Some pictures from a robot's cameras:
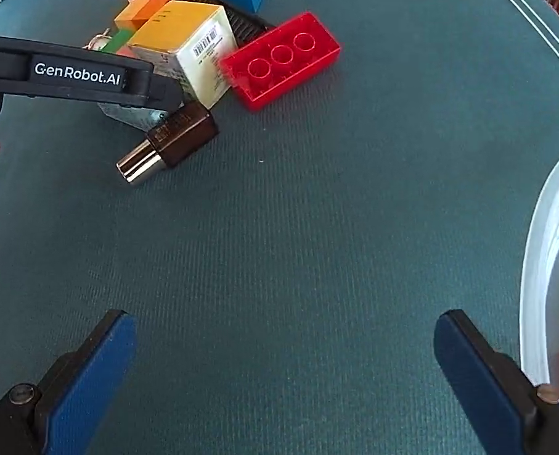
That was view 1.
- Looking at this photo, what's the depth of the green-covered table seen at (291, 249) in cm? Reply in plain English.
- The green-covered table seen at (291, 249) sits about 18 centimetres away.
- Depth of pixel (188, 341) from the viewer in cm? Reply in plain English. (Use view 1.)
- About 16 centimetres from the camera.
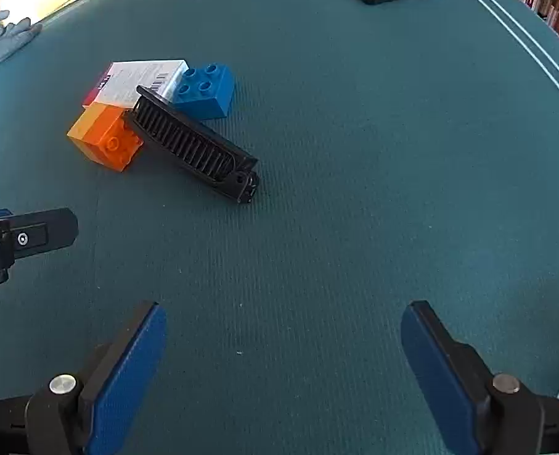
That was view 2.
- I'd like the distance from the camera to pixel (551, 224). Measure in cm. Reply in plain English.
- Estimated at 17 centimetres.
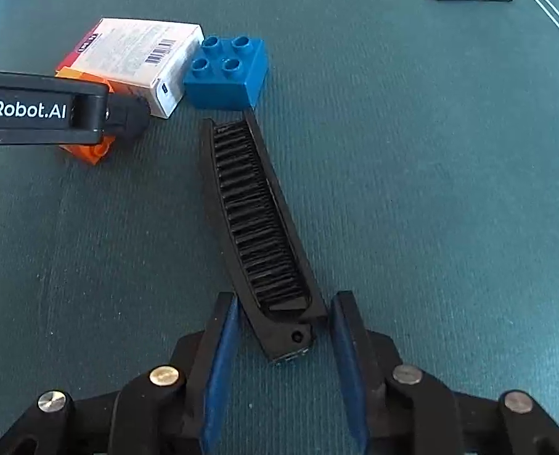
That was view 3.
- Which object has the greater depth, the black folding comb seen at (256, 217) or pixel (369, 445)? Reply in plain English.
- The black folding comb seen at (256, 217) is further.
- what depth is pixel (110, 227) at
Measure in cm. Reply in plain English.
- Estimated at 15 centimetres.
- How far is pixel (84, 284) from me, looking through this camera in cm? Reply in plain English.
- Roughly 14 centimetres.
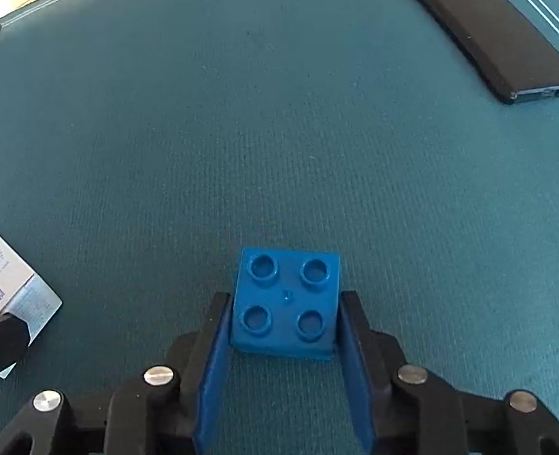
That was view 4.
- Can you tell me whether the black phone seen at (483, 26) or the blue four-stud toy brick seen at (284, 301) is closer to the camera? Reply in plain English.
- I'd say the blue four-stud toy brick.
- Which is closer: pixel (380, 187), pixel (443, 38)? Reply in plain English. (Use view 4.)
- Looks like pixel (380, 187).
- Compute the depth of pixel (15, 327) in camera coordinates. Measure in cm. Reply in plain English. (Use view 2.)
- 20 centimetres from the camera.
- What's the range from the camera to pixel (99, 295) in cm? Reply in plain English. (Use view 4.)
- I'd say 14 centimetres.
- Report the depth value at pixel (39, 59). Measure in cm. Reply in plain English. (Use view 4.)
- Somewhere near 23 centimetres.
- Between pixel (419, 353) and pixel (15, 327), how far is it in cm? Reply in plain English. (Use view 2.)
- The distance is about 24 centimetres.
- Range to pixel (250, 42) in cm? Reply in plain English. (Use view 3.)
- Pixel (250, 42) sits about 16 centimetres away.
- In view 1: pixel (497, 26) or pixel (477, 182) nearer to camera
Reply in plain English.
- I'd say pixel (477, 182).
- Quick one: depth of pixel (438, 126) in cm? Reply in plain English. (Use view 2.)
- The camera is 21 centimetres from pixel (438, 126).
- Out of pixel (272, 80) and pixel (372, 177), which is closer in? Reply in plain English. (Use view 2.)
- Pixel (372, 177) sits closer.
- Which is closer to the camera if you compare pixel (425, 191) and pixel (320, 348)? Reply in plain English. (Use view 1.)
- Pixel (320, 348), by the look of it.
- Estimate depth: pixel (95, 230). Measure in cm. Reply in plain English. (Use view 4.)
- I'd estimate 16 centimetres.
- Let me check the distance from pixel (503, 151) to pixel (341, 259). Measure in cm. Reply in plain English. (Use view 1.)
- Best guess: 12 centimetres.
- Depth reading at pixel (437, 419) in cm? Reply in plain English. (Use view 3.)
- Somewhere near 6 centimetres.
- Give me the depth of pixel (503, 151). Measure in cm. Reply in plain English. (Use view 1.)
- Roughly 19 centimetres from the viewpoint.
